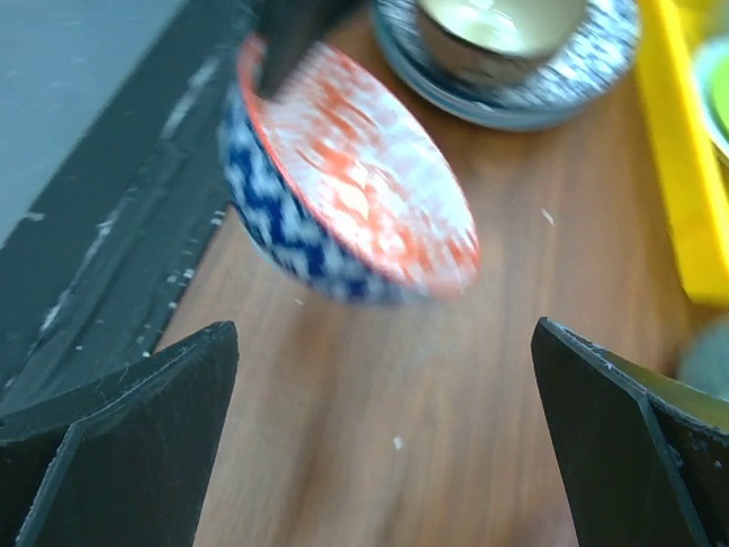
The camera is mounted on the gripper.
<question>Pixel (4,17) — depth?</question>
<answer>0.389 metres</answer>
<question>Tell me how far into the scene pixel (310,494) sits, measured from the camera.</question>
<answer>0.305 metres</answer>
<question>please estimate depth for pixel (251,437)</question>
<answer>0.313 metres</answer>
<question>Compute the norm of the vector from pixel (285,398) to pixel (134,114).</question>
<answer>0.232 metres</answer>
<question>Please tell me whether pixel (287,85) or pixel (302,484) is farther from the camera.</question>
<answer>pixel (302,484)</answer>
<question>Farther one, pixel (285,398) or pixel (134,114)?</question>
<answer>pixel (134,114)</answer>
